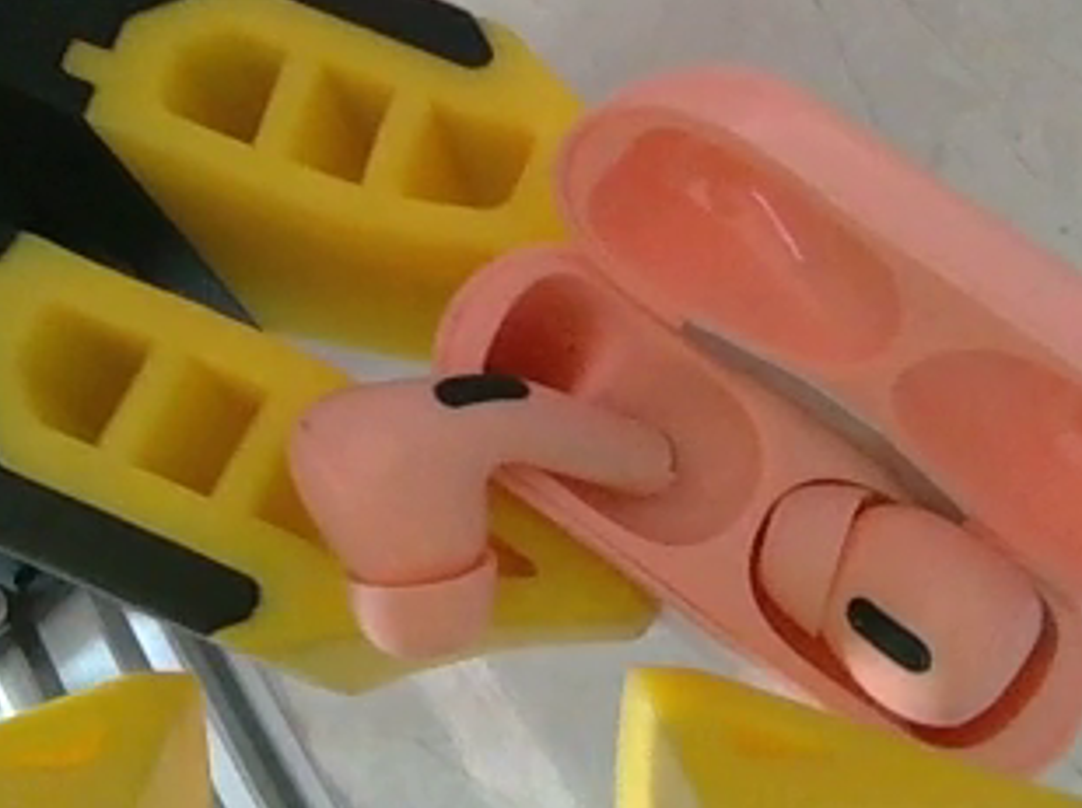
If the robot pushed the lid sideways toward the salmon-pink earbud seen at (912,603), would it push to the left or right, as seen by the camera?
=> right
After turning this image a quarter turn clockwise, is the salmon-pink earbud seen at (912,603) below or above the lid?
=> below
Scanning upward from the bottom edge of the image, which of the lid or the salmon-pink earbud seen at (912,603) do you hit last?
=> the lid
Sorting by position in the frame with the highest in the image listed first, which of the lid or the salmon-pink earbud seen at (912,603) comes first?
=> the lid
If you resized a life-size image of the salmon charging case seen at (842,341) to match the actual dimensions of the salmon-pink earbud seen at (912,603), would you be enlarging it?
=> no
